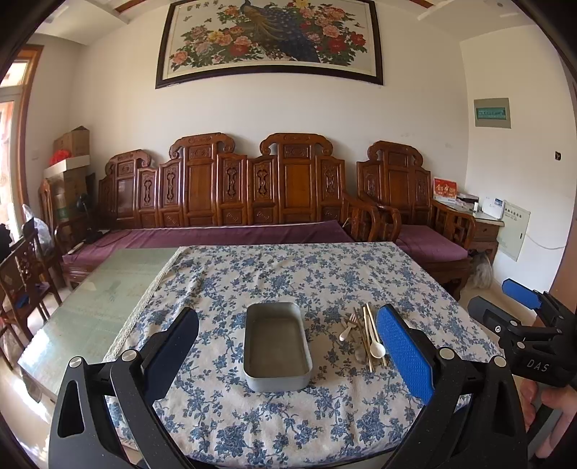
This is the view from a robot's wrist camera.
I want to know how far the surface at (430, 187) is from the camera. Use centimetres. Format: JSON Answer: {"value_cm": 156.1}
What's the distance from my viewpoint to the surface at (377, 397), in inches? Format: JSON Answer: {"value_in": 12.5}
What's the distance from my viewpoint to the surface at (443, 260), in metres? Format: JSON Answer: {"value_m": 1.073}
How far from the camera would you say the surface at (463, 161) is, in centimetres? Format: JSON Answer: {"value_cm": 155.0}
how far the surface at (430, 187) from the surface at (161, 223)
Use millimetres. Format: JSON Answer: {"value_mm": 2207}
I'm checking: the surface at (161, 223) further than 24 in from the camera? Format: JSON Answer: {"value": true}
